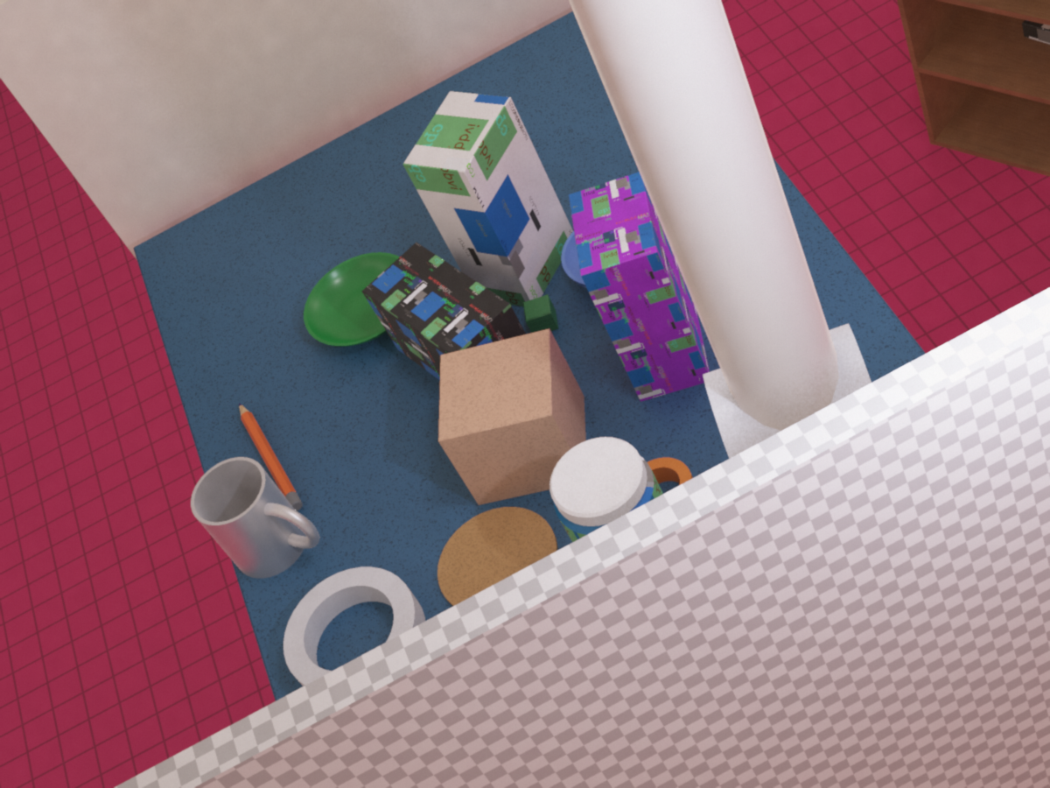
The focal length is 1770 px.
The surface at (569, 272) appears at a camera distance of 5 ft.
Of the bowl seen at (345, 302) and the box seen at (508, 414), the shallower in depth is the box.
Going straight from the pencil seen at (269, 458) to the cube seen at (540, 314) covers 1 ft.
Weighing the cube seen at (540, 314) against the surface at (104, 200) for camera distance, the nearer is the cube seen at (540, 314).
